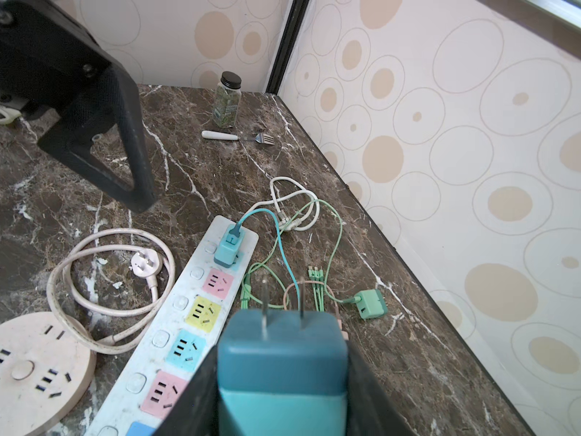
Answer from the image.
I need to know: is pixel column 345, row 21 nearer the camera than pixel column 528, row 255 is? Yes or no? no
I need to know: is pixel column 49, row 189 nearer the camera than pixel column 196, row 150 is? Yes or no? yes
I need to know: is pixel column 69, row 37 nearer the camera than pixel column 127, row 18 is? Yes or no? yes
